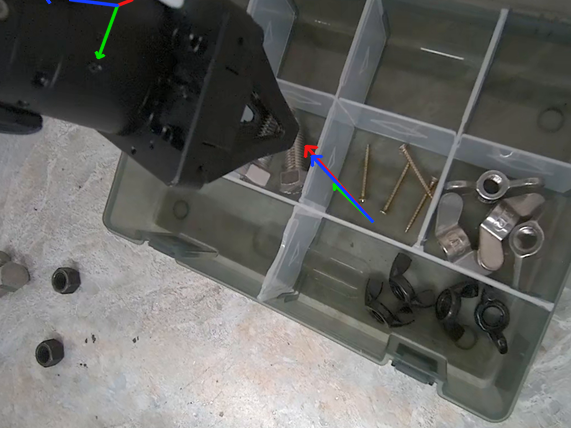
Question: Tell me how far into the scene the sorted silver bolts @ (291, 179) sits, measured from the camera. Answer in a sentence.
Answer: I'd estimate 11.3 inches.

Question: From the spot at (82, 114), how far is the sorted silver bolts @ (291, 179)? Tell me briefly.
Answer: approx 6.5 inches

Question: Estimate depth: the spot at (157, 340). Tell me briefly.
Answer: Approximately 12.9 inches.

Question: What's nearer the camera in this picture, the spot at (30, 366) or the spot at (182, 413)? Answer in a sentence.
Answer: It looks like the spot at (182, 413) is nearer.

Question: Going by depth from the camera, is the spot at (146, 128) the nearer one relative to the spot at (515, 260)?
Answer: Yes.

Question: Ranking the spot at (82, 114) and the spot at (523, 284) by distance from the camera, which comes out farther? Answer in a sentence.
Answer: The spot at (523, 284) is the more distant one.

